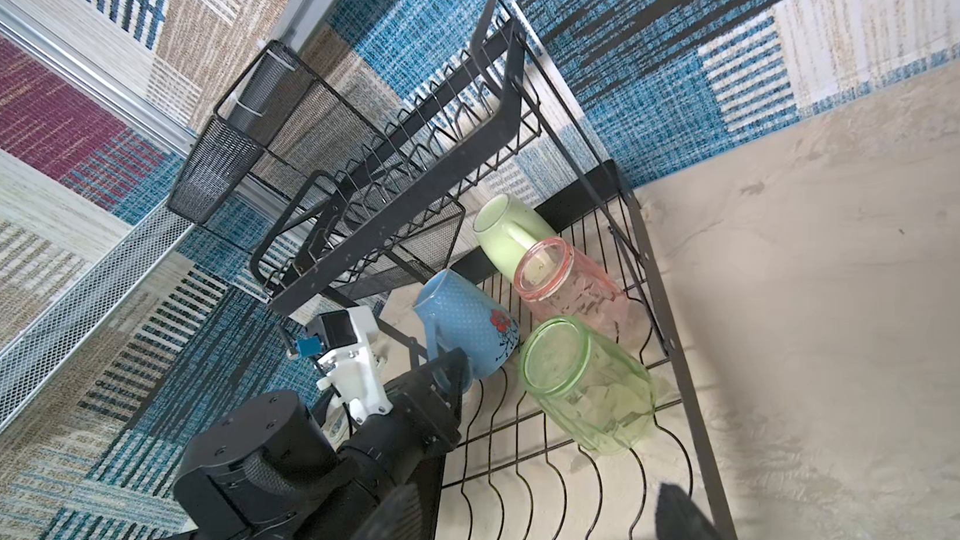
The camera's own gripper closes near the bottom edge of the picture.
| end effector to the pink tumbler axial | 0.246 m |
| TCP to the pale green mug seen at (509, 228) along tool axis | 0.350 m |
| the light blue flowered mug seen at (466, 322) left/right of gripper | left |
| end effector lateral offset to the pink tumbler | 0.022 m right |
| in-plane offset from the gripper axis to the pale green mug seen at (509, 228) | 0.032 m left / 0.049 m down |
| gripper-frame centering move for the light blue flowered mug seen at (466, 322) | 0.076 m left / 0.128 m down |
